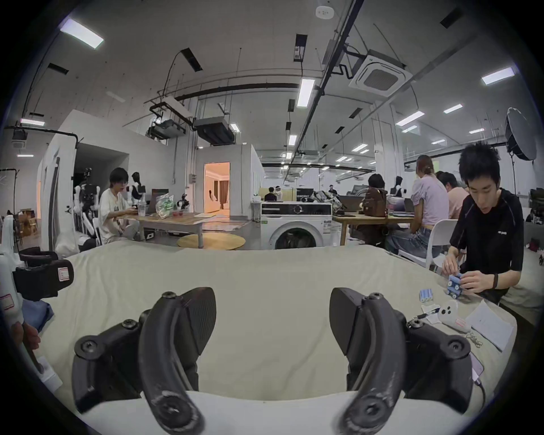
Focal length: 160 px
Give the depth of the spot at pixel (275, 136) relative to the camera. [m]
Depth: 7.692 metres.
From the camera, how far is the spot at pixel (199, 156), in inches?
Depth: 233.5 inches.
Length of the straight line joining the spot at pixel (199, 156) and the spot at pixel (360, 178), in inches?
Just about 296.0 inches.
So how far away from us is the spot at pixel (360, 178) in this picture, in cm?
712.5 centimetres, roughly.
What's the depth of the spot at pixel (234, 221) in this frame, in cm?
Around 598.0 centimetres.
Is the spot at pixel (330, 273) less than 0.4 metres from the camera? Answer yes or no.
No
